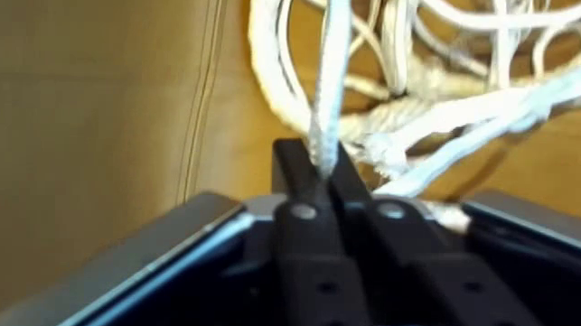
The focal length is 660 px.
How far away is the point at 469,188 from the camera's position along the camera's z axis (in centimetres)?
44.4

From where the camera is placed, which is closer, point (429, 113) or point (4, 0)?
point (4, 0)

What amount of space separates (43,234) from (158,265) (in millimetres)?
262

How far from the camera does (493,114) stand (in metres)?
0.416

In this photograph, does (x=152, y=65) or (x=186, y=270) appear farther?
(x=152, y=65)

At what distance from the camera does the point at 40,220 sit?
343 mm

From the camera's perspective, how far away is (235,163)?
0.467m

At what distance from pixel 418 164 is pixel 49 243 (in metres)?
0.230

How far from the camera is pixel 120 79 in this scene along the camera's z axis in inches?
14.95

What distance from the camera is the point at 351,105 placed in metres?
0.460

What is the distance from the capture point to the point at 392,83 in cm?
44.8

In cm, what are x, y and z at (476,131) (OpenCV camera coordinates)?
(11.2, -2.0, 42.4)

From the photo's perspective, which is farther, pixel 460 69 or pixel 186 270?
pixel 460 69

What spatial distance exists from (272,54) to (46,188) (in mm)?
181

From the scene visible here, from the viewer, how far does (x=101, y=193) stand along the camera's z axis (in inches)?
15.23

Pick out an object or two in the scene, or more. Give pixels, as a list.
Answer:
- thin white cord (339, 34)

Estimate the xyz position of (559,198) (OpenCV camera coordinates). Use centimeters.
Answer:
(16.2, 2.0, 43.4)

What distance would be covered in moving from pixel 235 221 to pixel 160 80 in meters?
0.303
